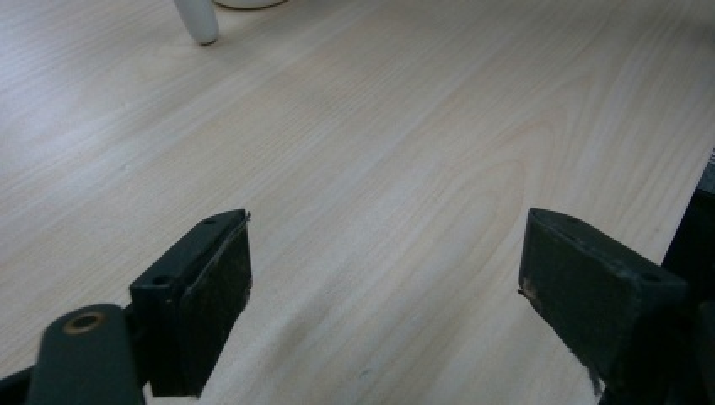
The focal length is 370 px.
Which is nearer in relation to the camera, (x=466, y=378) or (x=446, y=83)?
(x=466, y=378)

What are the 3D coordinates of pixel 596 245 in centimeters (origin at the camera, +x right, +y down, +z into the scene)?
(4.8, 0.9, 7.3)

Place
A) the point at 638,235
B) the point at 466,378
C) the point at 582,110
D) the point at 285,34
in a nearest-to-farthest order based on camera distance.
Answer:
the point at 466,378 < the point at 638,235 < the point at 582,110 < the point at 285,34

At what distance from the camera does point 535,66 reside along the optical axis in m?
0.196

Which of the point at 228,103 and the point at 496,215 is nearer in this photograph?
the point at 496,215

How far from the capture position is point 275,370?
0.385 ft

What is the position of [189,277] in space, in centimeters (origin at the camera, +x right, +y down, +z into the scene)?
(-3.2, 1.4, 6.9)

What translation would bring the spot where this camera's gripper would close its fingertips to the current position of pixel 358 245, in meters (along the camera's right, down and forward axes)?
(-0.009, 0.009, 0.027)

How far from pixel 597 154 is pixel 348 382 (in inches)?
5.65

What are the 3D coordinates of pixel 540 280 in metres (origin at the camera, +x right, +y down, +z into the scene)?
(0.043, 0.019, 0.087)

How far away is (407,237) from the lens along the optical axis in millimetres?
142

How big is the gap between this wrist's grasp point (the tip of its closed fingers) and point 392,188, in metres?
0.044

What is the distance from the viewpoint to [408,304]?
12.8 cm

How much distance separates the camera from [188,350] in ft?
0.217

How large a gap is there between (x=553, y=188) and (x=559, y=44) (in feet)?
0.343

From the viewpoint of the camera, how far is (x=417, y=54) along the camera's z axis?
204mm

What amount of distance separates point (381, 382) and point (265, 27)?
20.5 centimetres

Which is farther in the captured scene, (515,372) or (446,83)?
(446,83)

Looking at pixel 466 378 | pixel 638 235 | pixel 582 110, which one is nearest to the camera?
pixel 466 378

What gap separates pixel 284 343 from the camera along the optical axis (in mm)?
122

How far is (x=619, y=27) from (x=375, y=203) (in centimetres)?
19.1

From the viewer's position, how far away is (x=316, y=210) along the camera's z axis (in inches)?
5.91

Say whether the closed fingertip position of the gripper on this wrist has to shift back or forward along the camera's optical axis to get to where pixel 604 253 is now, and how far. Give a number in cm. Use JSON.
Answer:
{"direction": "back", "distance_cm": 4.4}

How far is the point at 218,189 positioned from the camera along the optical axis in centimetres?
15.7

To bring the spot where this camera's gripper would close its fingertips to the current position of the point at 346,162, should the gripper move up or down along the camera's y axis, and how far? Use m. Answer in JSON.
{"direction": "up", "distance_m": 0.025}

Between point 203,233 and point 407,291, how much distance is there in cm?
7.5
